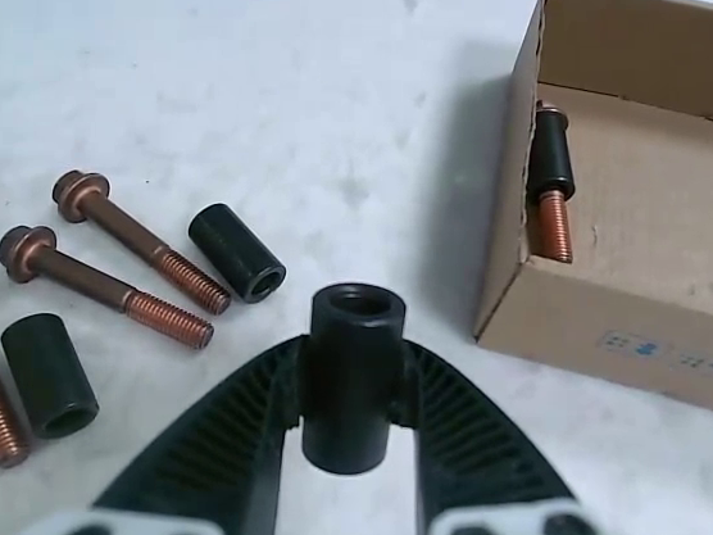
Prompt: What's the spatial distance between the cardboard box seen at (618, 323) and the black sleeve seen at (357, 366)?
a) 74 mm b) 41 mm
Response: a

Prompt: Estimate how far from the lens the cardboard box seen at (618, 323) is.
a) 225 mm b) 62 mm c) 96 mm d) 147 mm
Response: d

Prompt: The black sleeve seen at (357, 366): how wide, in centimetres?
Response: 2.4 cm.

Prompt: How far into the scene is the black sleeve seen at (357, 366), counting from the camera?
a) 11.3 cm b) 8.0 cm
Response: a

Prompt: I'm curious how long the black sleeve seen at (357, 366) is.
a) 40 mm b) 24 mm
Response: a

